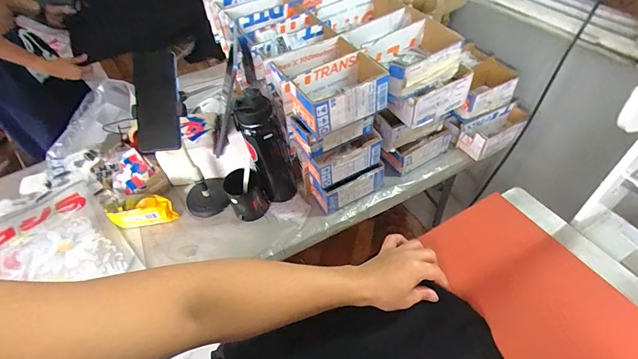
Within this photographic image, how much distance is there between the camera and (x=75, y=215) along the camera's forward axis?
2.739 feet

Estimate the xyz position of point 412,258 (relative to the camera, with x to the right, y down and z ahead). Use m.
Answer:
(0.132, 0.111, 0.486)

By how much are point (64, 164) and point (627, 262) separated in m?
1.368

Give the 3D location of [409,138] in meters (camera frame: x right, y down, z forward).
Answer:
(0.213, -0.096, 0.813)

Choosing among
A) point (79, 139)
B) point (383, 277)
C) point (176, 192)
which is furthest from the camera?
point (79, 139)

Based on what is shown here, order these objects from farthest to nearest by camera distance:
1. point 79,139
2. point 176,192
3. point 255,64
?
1. point 79,139
2. point 176,192
3. point 255,64

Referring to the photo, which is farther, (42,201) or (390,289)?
(42,201)

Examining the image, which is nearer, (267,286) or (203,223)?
(267,286)

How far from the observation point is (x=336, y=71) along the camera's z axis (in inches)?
25.34

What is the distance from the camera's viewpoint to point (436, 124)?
0.823 metres

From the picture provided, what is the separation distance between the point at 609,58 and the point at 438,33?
33.2 centimetres

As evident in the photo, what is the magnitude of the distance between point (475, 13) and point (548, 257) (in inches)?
27.93

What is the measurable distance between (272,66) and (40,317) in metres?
0.522

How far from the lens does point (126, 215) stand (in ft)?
2.561

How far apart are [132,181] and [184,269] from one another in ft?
1.999

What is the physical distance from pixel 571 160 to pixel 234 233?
857 mm

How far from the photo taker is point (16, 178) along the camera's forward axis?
0.958 meters

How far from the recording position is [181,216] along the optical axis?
83.1 cm

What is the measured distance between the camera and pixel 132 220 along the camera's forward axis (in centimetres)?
79.3

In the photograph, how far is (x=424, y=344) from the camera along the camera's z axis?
1.536ft

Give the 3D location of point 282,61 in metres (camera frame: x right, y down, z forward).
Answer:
(-0.069, -0.225, 0.663)

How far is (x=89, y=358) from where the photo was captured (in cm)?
24.2

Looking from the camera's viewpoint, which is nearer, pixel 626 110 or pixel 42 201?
pixel 626 110
